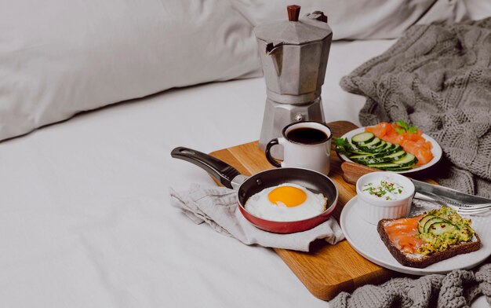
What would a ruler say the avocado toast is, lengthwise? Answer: 0.4 feet
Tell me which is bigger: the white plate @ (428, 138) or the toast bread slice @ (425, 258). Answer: the white plate
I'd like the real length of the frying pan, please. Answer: 0.9 feet
